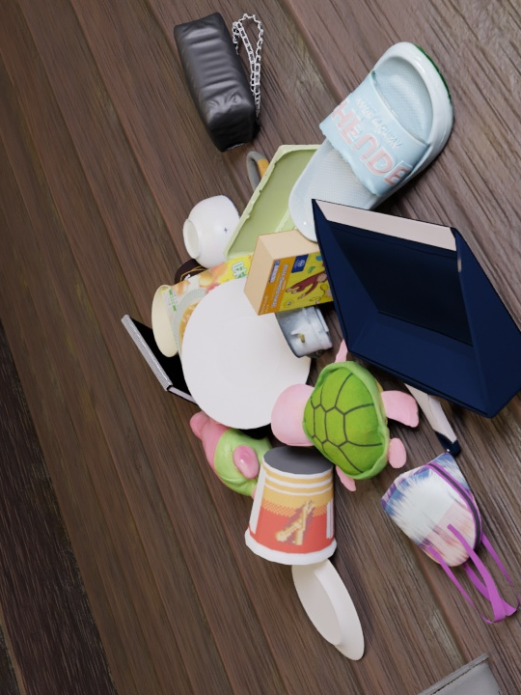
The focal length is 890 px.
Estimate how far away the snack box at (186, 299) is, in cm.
127.9
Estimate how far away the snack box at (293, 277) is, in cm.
101.7
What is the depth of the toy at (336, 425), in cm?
105.3
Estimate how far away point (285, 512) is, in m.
1.14
